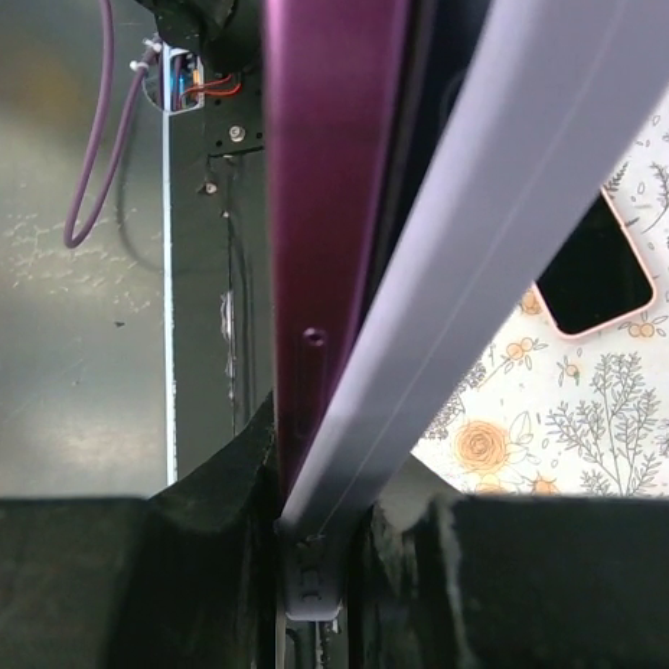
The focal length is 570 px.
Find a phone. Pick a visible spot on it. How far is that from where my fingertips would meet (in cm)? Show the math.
Where the fingertips would meet: at (313, 402), depth ≈ 14.9 cm
Phone: at (597, 283), depth ≈ 40.3 cm
Ahead = object depth - fingertip depth = 40.3 - 14.9 = 25.4 cm
Right of the fingertips ≈ 20.1 cm
Down from the fingertips ≈ -5.2 cm
Total distance = √(ahead² + right² + down²) = √(25.4² + 20.1² + (-5.2)²) = 32.8 cm
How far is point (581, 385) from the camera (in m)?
0.41
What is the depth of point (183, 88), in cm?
54.0
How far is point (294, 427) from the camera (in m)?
0.08
